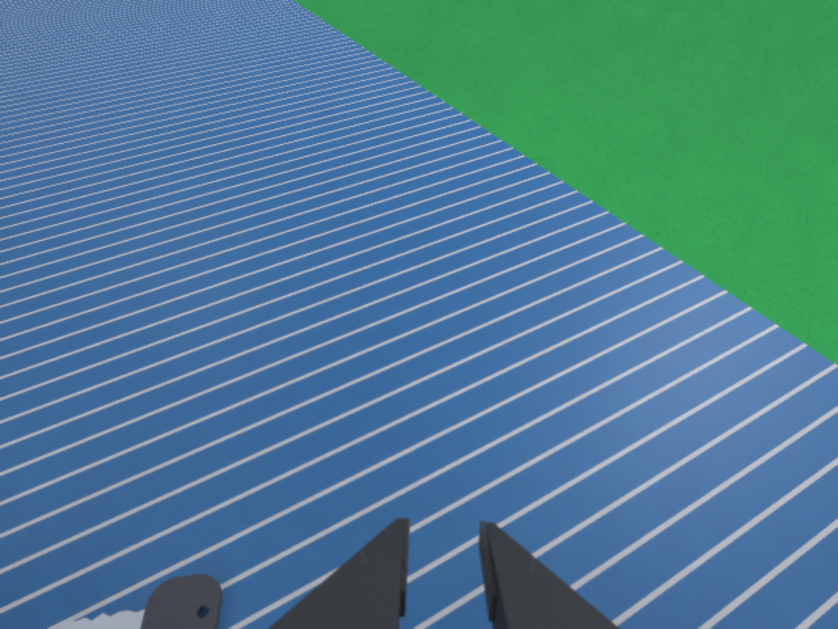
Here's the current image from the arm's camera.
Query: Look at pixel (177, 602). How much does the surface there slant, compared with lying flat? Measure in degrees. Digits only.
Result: 0
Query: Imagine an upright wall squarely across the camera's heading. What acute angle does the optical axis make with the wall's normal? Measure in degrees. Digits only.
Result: 45
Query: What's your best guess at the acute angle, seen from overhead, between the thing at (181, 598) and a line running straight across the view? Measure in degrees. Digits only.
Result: 6
